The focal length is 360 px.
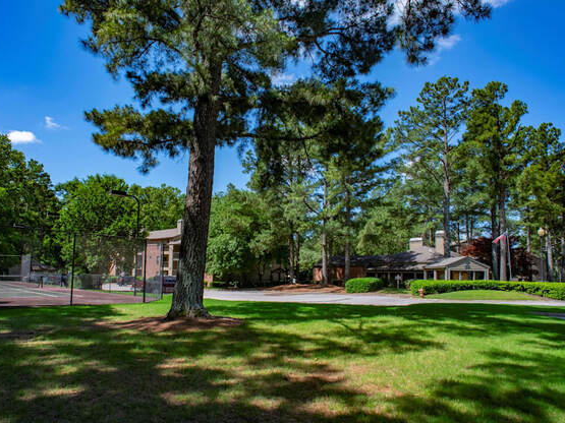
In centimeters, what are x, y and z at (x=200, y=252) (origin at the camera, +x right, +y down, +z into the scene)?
(-175, 87, 760)

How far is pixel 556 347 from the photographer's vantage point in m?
5.77

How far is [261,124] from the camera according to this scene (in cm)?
957

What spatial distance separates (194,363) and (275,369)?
3.42 ft

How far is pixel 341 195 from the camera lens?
107 feet

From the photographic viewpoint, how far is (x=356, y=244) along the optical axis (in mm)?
32571

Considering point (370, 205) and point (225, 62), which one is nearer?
point (225, 62)

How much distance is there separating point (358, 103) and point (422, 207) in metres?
35.2

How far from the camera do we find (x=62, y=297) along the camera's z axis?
15.1m

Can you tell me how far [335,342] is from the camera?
5760 mm

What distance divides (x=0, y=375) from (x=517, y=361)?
631 cm

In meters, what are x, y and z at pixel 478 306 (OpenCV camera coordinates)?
(7.03, 3.41, 13.25)

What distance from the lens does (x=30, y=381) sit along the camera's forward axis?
3.81 m

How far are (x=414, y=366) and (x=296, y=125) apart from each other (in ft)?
21.7

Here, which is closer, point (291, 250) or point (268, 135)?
point (268, 135)

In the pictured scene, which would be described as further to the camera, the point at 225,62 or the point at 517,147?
the point at 517,147

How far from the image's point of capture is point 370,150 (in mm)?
9691

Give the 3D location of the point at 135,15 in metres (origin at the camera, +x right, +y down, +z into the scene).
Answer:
(-2.72, -3.63, 6.62)

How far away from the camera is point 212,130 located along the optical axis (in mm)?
8143

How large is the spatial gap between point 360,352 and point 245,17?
19.4 feet

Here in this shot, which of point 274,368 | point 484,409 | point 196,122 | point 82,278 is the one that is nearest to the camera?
point 484,409

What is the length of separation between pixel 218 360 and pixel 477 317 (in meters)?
7.13

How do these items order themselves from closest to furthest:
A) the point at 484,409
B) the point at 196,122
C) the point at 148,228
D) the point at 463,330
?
the point at 484,409
the point at 463,330
the point at 196,122
the point at 148,228
